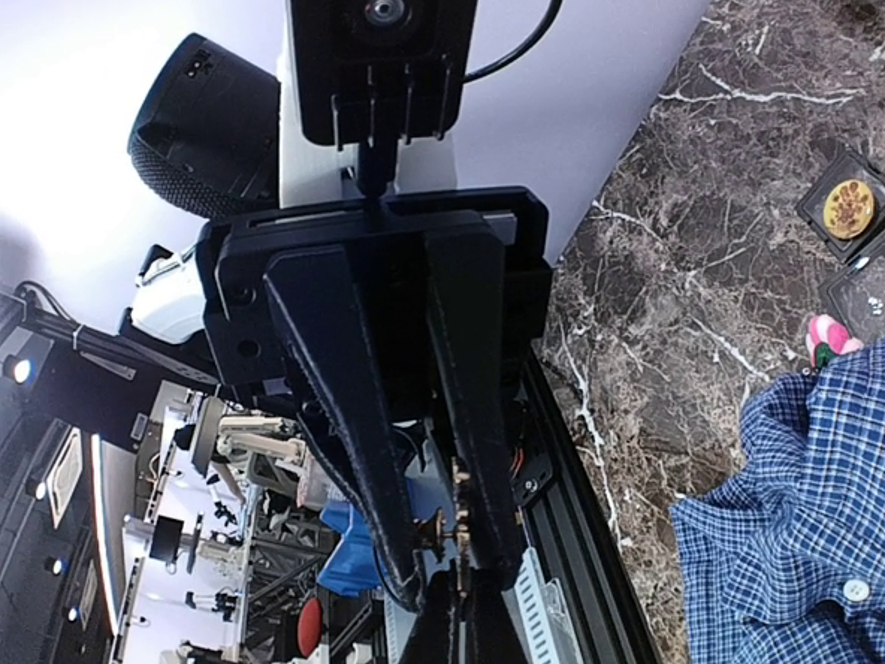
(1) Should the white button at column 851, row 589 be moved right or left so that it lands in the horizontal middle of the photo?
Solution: left
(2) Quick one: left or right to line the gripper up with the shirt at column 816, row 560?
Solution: right
